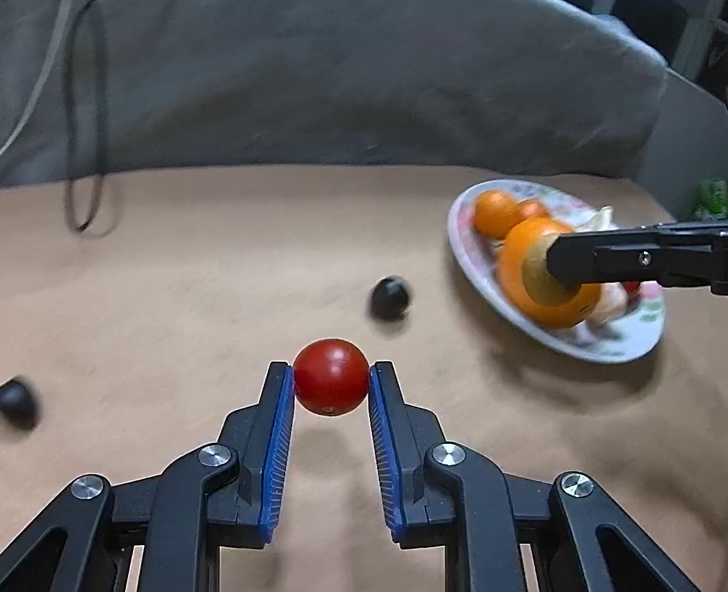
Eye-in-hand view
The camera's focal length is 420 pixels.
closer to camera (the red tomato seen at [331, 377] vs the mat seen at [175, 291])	red tomato
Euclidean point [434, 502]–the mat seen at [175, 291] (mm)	191
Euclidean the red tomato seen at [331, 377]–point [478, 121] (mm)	319
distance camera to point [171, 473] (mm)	72
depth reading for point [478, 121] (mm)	356
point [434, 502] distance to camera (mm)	73
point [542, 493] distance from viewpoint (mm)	75
